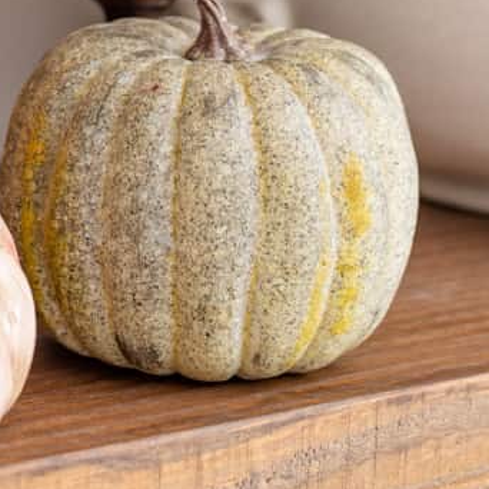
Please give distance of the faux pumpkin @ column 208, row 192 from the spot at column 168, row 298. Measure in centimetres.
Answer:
approx. 3.0cm
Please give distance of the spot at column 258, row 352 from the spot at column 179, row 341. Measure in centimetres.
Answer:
approx. 2.0cm
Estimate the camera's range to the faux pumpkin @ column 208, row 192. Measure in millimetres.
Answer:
approx. 691mm
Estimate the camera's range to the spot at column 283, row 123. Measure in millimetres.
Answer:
approx. 695mm
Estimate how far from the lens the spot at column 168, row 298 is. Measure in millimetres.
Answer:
approx. 696mm
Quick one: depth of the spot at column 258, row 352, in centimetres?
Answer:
approx. 70.0cm
